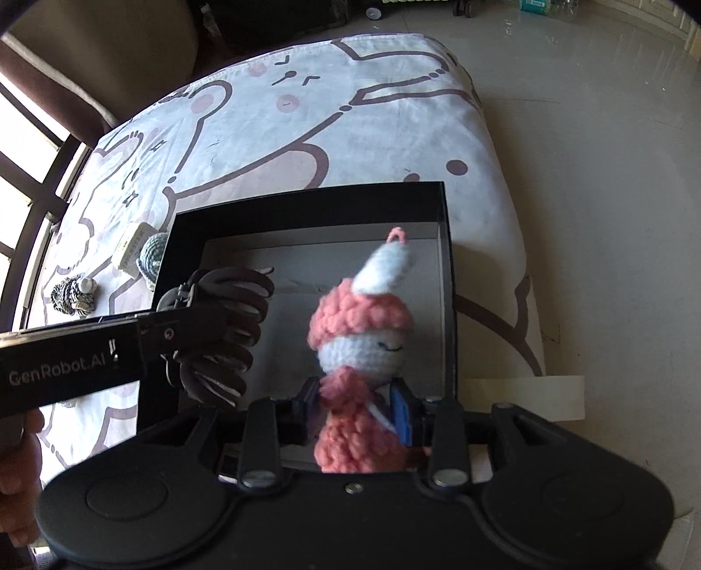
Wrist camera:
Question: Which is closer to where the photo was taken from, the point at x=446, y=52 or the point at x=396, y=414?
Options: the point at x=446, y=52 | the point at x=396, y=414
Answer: the point at x=396, y=414

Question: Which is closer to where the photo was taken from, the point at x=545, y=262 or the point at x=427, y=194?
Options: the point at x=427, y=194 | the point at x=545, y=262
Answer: the point at x=427, y=194

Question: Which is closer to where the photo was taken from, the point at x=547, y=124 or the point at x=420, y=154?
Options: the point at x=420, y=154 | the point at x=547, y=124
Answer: the point at x=420, y=154

